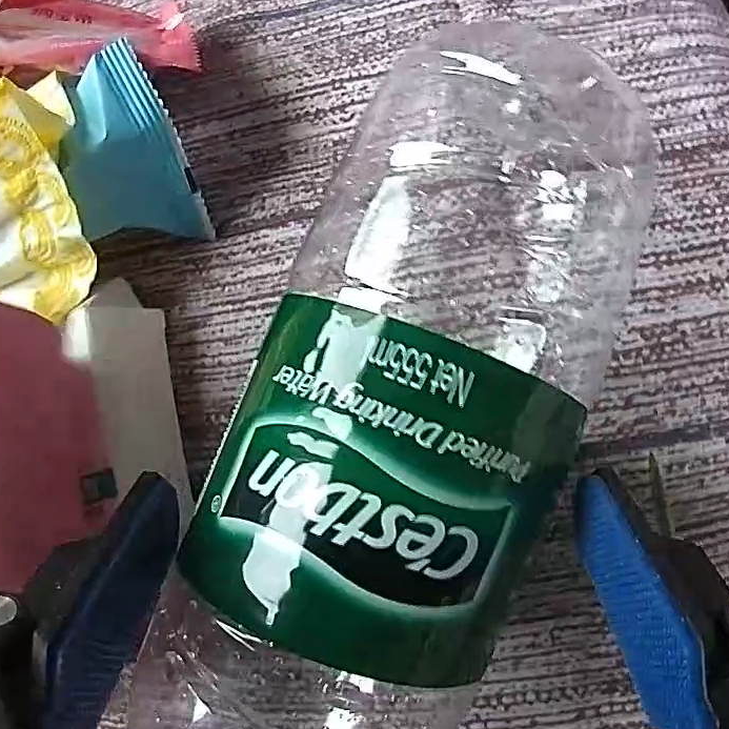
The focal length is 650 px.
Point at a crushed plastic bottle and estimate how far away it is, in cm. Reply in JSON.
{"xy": [398, 451], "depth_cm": 9.1}
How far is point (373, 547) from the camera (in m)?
0.09
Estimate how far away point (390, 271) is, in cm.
9.8
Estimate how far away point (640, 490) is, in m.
0.14
